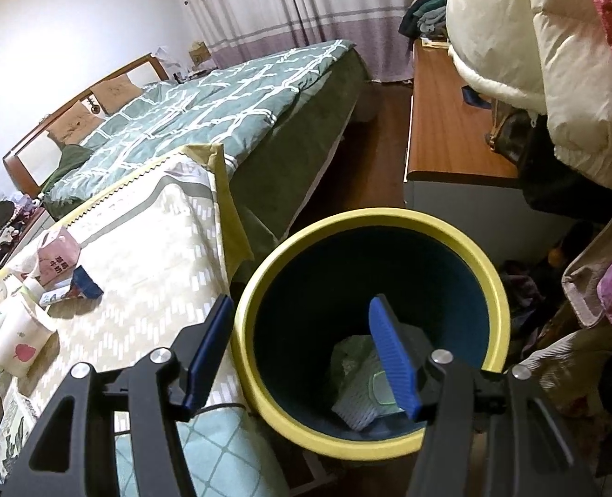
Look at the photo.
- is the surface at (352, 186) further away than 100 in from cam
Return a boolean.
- false
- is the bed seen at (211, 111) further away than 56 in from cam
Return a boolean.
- false
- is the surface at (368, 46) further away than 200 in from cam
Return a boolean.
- false
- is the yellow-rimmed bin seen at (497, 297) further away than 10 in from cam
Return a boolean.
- false
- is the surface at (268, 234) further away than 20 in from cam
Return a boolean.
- true
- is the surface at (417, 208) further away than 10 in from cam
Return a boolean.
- true
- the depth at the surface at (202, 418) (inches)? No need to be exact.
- ~6 in
